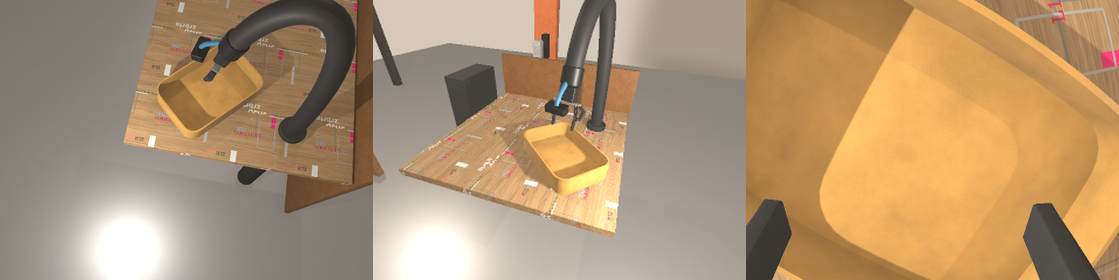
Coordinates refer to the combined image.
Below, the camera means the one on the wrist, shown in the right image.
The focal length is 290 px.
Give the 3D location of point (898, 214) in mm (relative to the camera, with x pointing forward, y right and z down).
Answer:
(228, -27, 60)

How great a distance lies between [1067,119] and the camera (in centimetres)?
22.4

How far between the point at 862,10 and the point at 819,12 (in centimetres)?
3.4

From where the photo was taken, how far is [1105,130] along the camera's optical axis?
0.208m

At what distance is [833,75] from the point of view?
0.672 feet

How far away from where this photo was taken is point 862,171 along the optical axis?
0.219 meters

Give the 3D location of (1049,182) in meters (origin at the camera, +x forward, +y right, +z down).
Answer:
(0.232, 0.100, 0.036)

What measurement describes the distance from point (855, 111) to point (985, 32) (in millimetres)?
109

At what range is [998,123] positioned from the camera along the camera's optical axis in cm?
22.0

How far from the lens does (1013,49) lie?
173 mm

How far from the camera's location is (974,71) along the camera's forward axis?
212 millimetres

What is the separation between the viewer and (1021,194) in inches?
9.14
